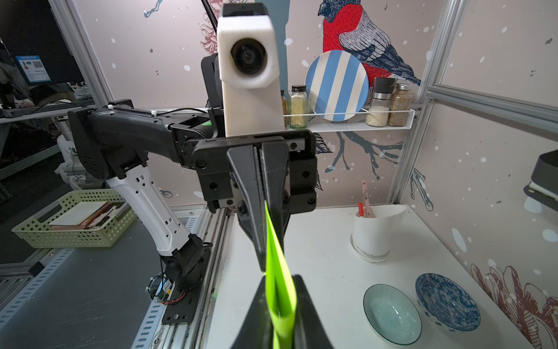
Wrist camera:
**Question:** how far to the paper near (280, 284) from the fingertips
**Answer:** 19 mm

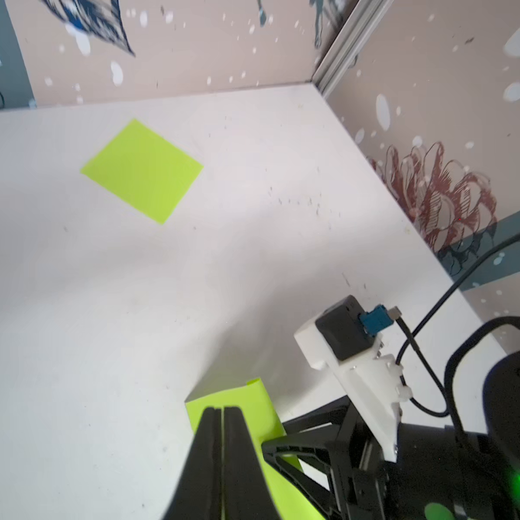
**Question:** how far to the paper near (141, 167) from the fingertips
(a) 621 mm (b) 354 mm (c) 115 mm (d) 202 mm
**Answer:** (b)

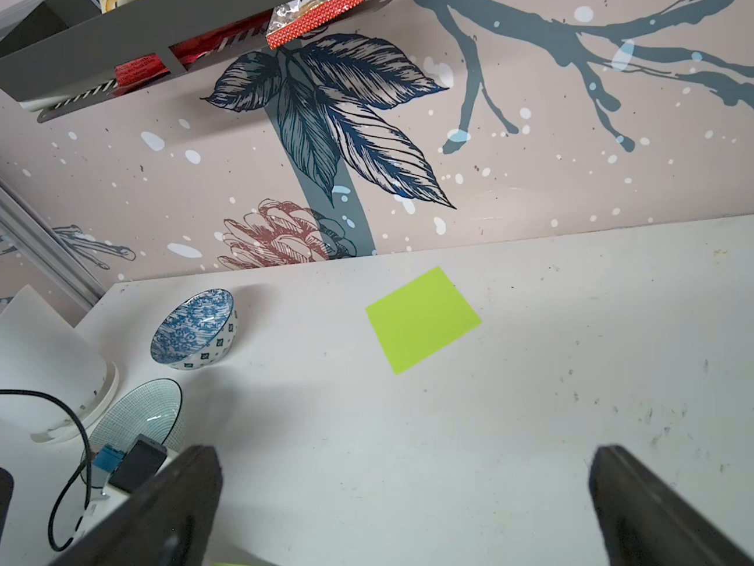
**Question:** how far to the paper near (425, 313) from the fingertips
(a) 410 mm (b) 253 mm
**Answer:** (a)

